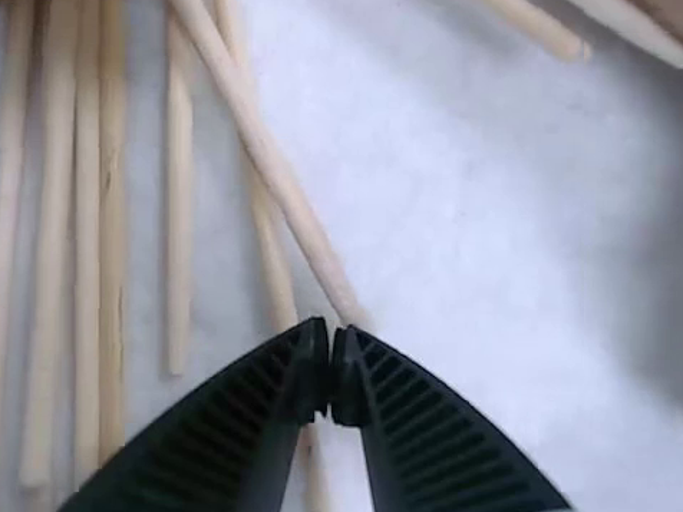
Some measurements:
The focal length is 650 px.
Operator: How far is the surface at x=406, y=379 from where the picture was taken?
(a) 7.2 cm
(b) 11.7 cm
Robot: (b)
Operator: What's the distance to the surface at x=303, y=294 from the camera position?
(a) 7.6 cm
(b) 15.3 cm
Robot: (b)
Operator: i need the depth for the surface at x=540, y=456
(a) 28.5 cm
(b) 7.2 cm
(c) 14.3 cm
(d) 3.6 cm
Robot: (c)
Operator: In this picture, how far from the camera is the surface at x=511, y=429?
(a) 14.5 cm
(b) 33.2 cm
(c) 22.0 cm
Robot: (a)
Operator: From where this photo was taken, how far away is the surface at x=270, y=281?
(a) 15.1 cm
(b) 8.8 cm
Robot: (a)
